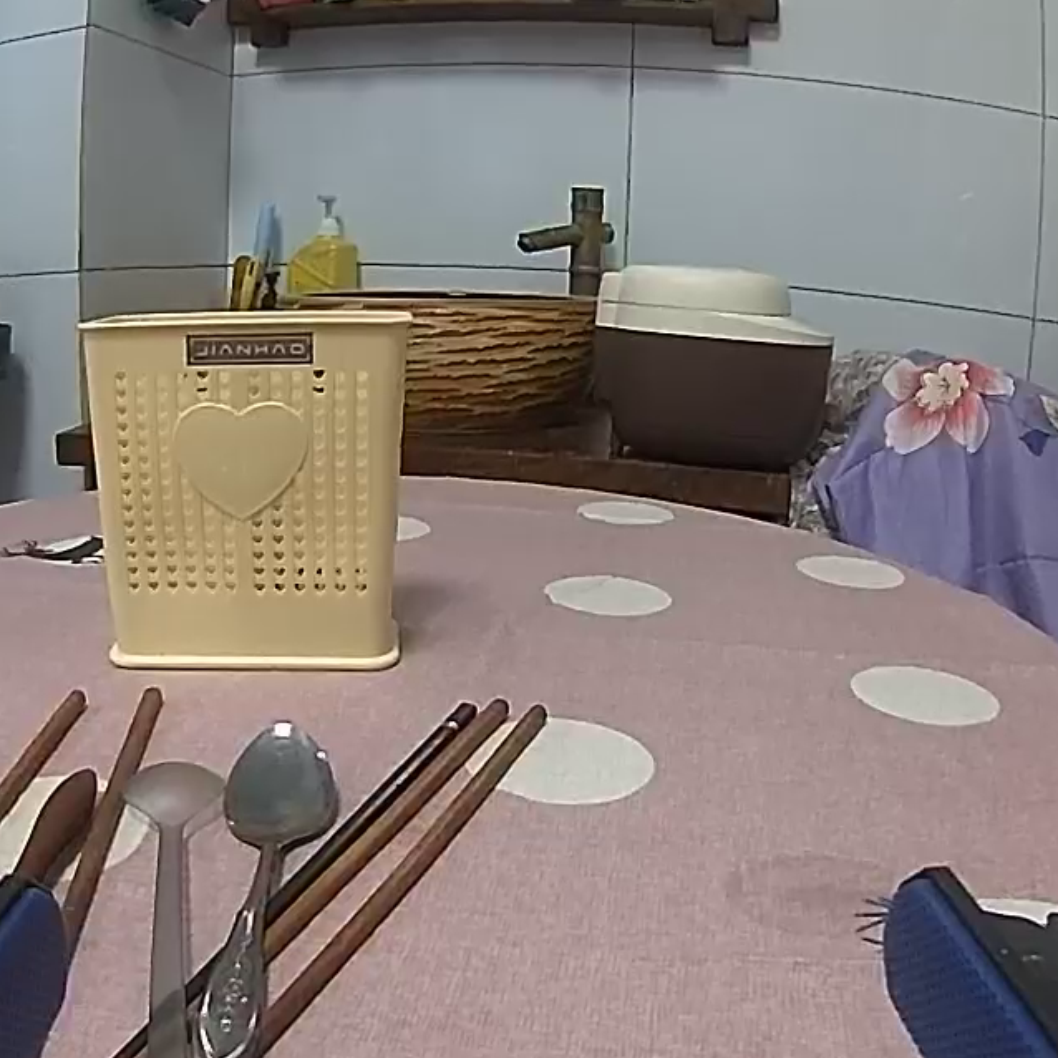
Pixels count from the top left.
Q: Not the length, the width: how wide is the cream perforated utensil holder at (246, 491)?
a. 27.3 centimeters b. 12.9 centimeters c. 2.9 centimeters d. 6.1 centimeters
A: b
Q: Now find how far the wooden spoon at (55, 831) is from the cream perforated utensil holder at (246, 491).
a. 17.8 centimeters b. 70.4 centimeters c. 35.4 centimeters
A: a
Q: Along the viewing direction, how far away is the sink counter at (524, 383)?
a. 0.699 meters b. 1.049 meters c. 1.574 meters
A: b
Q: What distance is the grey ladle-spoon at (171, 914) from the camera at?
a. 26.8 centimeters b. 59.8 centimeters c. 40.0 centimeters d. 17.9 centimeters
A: a
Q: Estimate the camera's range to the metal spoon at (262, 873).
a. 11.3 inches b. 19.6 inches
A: a
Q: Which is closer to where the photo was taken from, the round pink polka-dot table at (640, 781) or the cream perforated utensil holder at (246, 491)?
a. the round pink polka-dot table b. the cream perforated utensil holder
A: a
